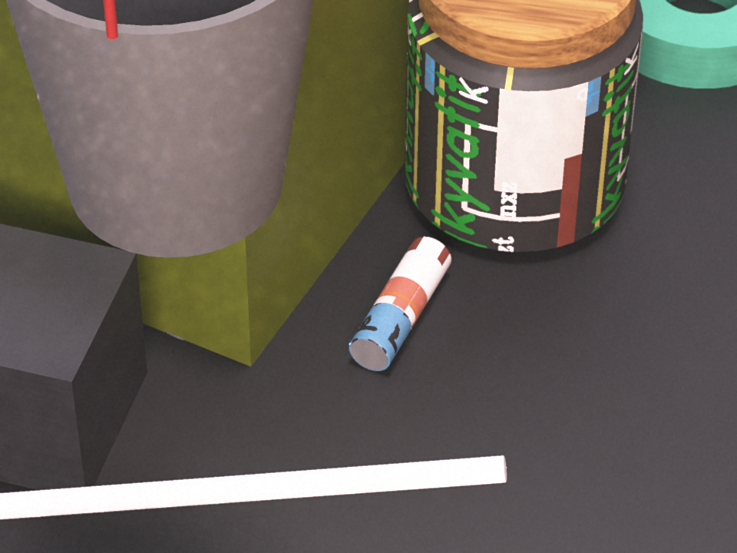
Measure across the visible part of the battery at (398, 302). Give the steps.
Physical size ≈ 1.4 cm
Edges: (382, 292), (418, 315)
Size in the image = √((418 − 382)² + (315 − 292)²) = 43 px
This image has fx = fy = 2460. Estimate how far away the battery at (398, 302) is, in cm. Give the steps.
Depth = focal length × physical size / size in the image = 2460 × 1.4 / 43 = 80.1 cm
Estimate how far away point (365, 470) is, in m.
0.47
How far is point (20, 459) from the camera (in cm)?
73.9
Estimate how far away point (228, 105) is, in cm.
55.8
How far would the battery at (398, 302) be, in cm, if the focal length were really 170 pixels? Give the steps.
Depth = focal length × physical size / size in the image = 170 × 1.4 / 43 = 5.5 cm
